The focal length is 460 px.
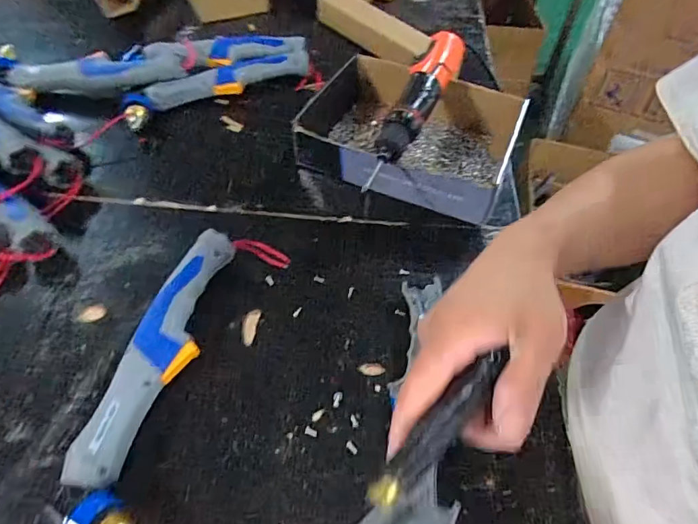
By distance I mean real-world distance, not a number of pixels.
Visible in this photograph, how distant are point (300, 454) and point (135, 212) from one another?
0.326 m

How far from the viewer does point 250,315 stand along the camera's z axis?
1.440 feet

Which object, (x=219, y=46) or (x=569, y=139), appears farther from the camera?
(x=569, y=139)

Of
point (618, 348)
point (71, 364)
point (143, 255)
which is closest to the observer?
point (618, 348)

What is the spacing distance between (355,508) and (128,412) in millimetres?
182

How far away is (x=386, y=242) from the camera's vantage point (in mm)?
492

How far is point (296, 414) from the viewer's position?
0.389 metres

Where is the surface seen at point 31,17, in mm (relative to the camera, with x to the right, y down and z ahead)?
(-546, -421, 805)

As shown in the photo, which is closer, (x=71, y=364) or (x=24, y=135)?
(x=71, y=364)

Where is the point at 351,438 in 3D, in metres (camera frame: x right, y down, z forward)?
(0.003, 0.140, 0.374)

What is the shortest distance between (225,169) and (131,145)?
12.0 centimetres

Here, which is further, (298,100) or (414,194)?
(298,100)

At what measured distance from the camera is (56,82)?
636mm

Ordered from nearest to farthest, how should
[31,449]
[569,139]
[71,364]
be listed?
[31,449] < [71,364] < [569,139]

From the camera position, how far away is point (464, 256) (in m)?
0.476

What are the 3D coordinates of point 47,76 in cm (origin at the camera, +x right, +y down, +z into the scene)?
(-40.1, -24.8, 62.6)

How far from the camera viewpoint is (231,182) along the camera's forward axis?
1.850ft

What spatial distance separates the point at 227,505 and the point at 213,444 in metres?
0.047

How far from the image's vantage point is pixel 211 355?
419 millimetres

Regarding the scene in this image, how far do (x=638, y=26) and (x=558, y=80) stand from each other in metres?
0.566

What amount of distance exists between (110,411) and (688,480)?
38.3 cm

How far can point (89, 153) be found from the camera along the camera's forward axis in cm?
57.4

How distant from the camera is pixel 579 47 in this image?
1778 mm
